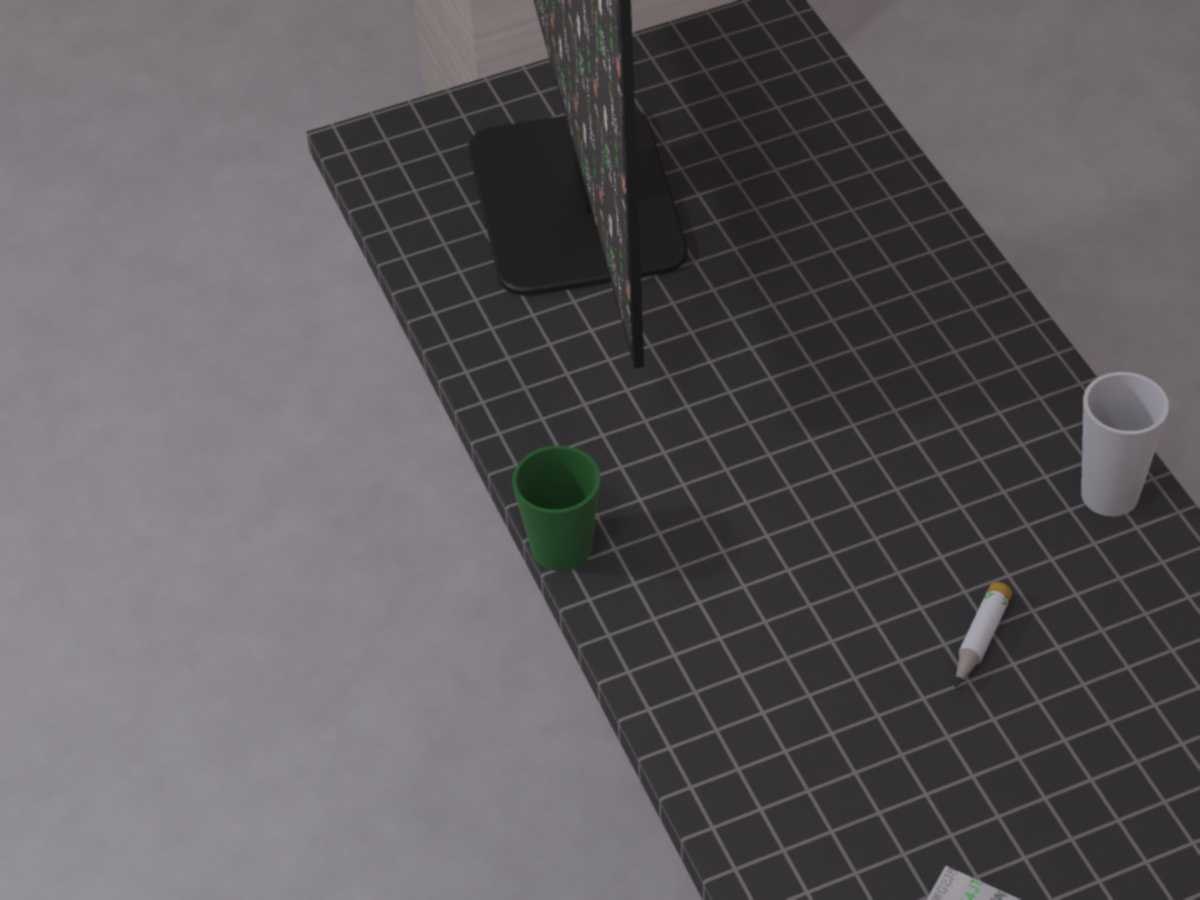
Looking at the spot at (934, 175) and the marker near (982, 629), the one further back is the spot at (934, 175).
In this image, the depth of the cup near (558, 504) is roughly 6.6 ft.
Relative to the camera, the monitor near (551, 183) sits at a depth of 7.5 ft.
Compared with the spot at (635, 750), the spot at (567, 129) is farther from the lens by 1.5 ft.
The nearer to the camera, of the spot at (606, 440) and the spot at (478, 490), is the spot at (606, 440).
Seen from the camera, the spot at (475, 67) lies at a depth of 10.1 ft.
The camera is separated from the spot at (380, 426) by 9.9 ft.
